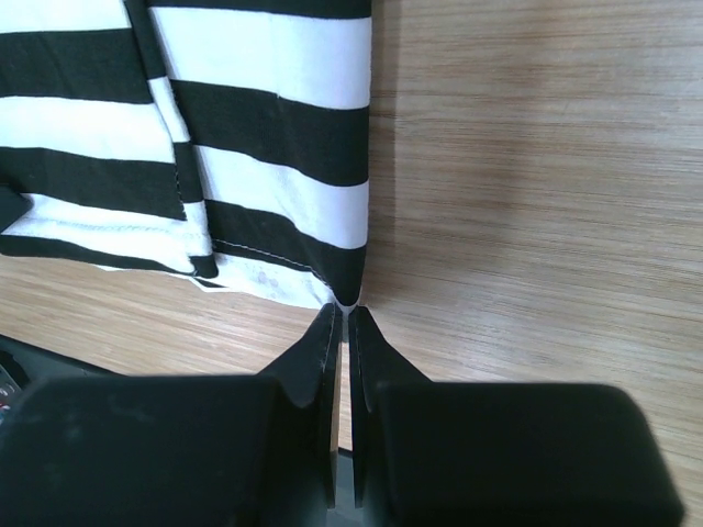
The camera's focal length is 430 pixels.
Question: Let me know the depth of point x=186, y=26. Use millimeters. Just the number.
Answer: 112

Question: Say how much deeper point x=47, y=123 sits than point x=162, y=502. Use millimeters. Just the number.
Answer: 121

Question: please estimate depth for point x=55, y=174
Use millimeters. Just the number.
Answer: 162

